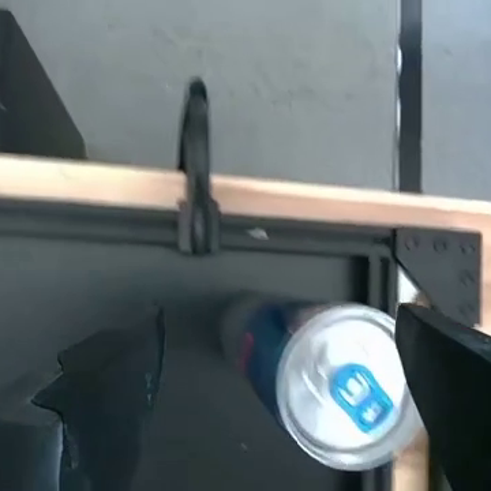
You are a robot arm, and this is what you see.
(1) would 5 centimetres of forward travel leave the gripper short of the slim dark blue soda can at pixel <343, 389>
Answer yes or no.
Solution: no
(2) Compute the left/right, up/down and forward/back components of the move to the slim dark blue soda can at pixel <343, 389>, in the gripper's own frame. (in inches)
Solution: right 0.9 inches, down 1.4 inches, forward 0.8 inches
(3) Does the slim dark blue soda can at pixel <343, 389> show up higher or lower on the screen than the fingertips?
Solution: lower
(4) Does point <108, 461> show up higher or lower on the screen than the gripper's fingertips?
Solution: lower
